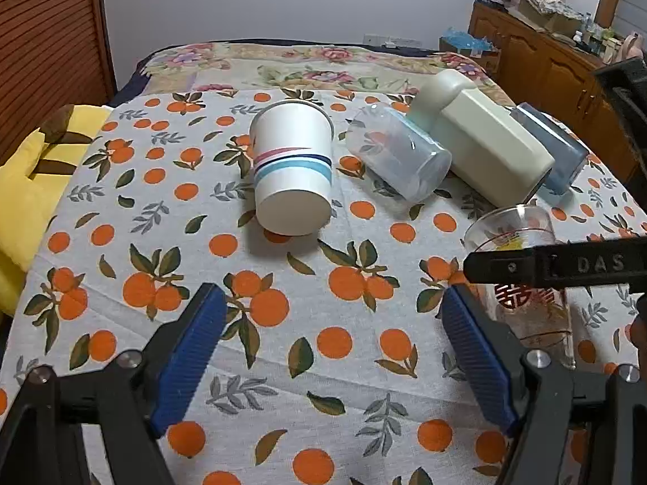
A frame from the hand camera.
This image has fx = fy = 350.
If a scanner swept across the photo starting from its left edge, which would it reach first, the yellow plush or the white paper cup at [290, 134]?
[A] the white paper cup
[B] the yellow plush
[B] the yellow plush

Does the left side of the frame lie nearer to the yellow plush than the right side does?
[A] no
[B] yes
[B] yes

